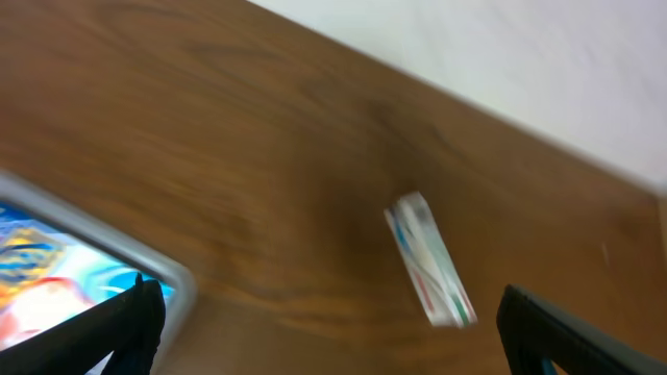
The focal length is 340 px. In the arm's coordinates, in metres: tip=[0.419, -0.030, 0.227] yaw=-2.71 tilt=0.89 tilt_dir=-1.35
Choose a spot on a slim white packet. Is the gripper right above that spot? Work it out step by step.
Slim white packet: pixel (429, 261)
Where the gripper would land: (262, 332)
Gap right in the picture: about 0.146 m
Gap up in the picture: about 0.063 m
Picture right, in the arm's axes = (cos(yaw), sin(yaw)) = (cos(-2.71), sin(-2.71)) = (-0.908, -0.418)
Picture up, in the arm's axes = (-sin(yaw), cos(yaw)) = (0.418, -0.908)
Move = gap right * picture right + gap up * picture up = 0.146 * (-0.908, -0.418) + 0.063 * (0.418, -0.908) = (-0.106, -0.118) m
New position = tip + move = (0.419, -0.030) + (-0.106, -0.118) = (0.313, -0.148) m
Length of the move = sqrt((-0.106)^2 + (-0.118)^2) = 0.159 m
Lined up (within 0.02 m)? 0.159 >= 0.02, so no
